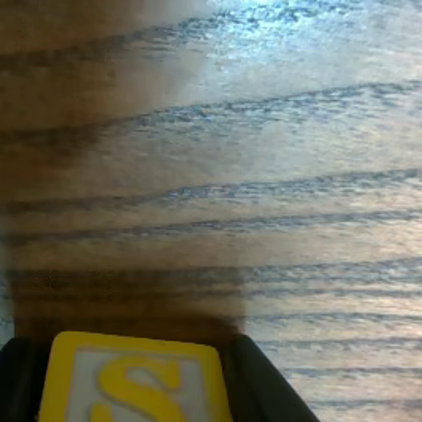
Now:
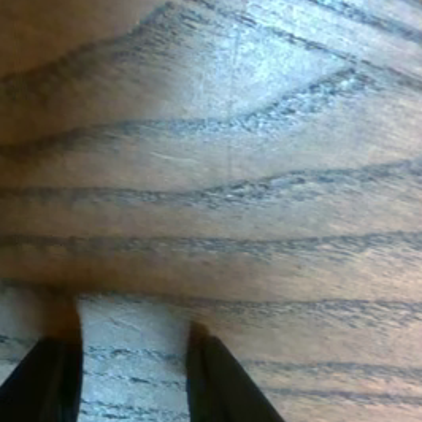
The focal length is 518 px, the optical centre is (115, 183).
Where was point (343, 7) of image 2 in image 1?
out of view
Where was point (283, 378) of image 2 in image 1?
[131, 215]
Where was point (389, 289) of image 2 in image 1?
[228, 87]
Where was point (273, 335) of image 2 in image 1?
[105, 164]
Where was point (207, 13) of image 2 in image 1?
out of view
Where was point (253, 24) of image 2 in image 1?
out of view
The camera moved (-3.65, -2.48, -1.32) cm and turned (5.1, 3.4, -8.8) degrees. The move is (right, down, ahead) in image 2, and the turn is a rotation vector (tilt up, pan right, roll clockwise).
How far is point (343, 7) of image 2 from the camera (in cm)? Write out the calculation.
In image 1: out of view, so can't triangulate
Depth ≈ 8.1 cm
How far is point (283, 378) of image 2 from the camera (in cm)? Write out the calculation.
In image 1: (131, 215)
Lens distortion: small
Without the rotation = (131, 215) rotated by (-5.1, -3.4, 8.8) degrees = (92, 261)
Parallax in x = 92 − 283 = -191 px
Pixels from centre = 92 − 115 = -23 px
Depth = (focal length × move right − pixels from centre × move ahead) ÷ parallax = (518 × (-3.65) − (-23) × (-1.32)) ÷ (-191) = (-1890.7 − 30.36) ÷ (-191) = -1921.06 ÷ (-191) = 10.1 cm
